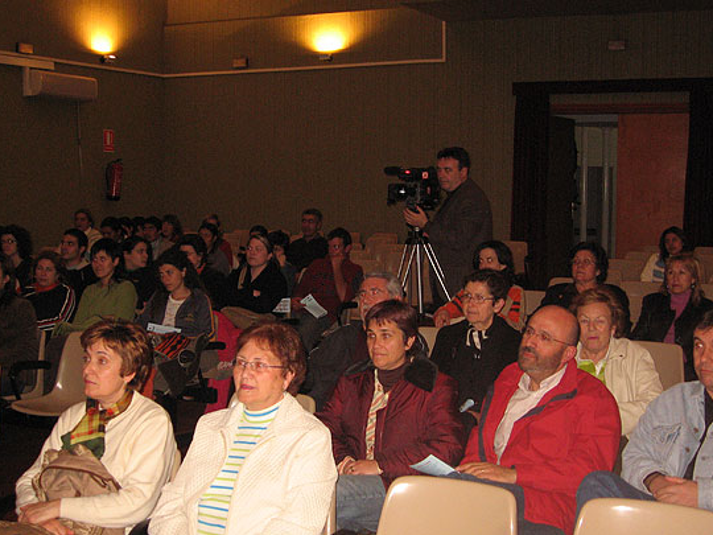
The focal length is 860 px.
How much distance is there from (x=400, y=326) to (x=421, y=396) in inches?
11.1

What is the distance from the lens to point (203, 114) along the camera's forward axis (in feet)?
44.5

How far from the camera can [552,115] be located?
1140cm

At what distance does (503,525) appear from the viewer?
233 centimetres

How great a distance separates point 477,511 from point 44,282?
409cm

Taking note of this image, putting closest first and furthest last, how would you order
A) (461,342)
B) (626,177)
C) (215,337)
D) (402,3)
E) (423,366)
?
(423,366), (461,342), (215,337), (402,3), (626,177)

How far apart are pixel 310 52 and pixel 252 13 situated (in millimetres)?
1212

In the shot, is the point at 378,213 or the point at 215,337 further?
the point at 378,213

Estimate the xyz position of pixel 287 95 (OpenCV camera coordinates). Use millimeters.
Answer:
(-1041, -2581, 12924)

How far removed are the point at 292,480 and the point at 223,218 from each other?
11309 millimetres

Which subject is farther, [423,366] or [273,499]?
[423,366]

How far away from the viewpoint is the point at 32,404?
474cm

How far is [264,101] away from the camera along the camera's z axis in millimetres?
13104

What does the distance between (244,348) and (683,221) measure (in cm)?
961

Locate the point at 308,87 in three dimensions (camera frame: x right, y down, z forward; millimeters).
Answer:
(-714, -2666, 12752)

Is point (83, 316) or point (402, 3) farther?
point (402, 3)

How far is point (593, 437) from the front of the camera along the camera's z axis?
2821mm

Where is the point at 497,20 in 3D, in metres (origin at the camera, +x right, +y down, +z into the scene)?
(1.86, -3.27, 11.31)

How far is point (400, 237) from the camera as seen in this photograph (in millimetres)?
12151

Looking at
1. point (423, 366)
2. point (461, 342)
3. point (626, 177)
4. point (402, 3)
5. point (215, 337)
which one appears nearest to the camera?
point (423, 366)

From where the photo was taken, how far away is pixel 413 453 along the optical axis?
3047 mm

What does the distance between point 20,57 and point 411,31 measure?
17.2ft

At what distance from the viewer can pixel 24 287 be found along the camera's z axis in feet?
22.2
